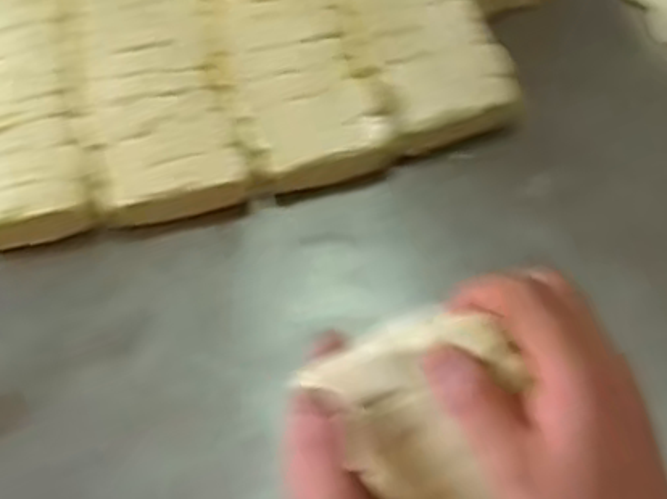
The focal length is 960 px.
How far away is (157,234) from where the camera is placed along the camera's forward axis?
69.8 centimetres

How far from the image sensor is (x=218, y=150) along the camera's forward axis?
0.683 m

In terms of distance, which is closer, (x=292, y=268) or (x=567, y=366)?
(x=567, y=366)

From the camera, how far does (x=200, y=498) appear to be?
1.920 feet

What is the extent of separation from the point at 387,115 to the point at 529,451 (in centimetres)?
34.6

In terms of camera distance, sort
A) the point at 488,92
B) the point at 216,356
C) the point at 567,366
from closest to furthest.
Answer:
the point at 567,366, the point at 216,356, the point at 488,92

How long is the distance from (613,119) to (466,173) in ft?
0.421

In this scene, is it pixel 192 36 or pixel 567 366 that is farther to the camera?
pixel 192 36

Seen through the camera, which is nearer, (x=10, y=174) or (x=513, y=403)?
(x=513, y=403)

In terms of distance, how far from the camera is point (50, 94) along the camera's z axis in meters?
0.716

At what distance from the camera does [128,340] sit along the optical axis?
650 millimetres

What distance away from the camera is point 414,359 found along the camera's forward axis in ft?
1.442

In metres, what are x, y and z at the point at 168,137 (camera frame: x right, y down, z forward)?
(-0.118, -0.080, 0.689)

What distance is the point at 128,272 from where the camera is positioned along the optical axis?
2.235 feet

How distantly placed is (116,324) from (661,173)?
0.404 meters

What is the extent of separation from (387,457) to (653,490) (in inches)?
4.88

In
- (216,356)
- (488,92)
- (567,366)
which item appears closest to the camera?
(567,366)

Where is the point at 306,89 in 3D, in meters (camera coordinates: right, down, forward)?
(-0.019, -0.117, 0.700)

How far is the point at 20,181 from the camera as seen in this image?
0.679 m

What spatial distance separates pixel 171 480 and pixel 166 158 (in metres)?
0.227

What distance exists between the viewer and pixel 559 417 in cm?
40.5

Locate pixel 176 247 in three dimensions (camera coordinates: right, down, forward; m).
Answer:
(-0.113, -0.002, 0.691)

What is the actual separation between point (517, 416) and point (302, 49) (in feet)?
1.299
